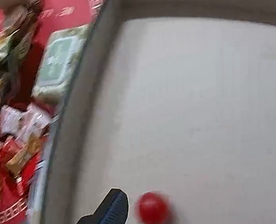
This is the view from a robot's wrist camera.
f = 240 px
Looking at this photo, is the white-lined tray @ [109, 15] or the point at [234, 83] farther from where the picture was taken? The white-lined tray @ [109, 15].
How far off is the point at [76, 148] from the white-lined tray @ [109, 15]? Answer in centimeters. 11.2 centimeters.
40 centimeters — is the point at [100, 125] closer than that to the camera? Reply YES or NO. YES.
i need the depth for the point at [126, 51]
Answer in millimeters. 211 millimeters.
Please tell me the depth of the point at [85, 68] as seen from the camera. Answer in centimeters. 18.4 centimeters.
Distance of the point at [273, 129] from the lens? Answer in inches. 5.9 inches.
